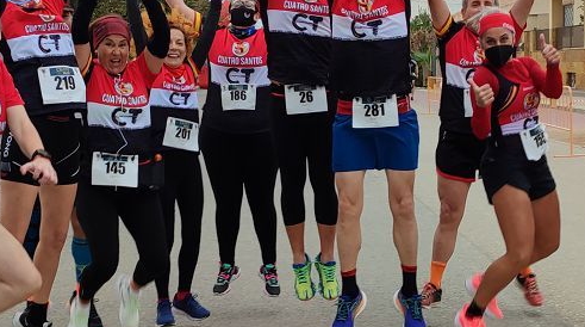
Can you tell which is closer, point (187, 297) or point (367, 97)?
point (367, 97)

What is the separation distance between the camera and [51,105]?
512cm

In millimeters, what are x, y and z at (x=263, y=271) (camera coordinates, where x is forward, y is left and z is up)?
(6262, 211, -819)

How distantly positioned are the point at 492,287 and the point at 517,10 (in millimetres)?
1819

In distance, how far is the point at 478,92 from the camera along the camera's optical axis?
463 centimetres

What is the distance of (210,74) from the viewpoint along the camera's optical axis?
19.9 ft

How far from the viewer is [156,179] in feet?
17.7

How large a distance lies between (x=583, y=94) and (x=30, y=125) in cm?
3184

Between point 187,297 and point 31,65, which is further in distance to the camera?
point 187,297

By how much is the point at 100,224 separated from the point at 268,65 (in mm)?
1519

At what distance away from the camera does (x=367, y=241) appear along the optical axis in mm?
8450

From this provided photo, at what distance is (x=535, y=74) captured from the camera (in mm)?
4992

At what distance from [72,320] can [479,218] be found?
18.2 ft

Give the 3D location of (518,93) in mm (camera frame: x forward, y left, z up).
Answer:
(4853, -1387, 426)

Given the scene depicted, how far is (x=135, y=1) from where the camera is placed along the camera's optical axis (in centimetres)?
574

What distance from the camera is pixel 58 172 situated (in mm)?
5091

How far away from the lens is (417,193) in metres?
11.6

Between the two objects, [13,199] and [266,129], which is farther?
[266,129]

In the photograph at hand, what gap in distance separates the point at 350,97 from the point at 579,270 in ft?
10.2

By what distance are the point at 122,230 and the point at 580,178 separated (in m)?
7.35

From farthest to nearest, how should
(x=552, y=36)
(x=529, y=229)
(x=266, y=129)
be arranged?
1. (x=552, y=36)
2. (x=266, y=129)
3. (x=529, y=229)

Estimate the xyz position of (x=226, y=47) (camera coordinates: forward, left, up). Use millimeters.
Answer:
(6009, 480, 862)

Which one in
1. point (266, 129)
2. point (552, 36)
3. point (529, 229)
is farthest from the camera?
point (552, 36)
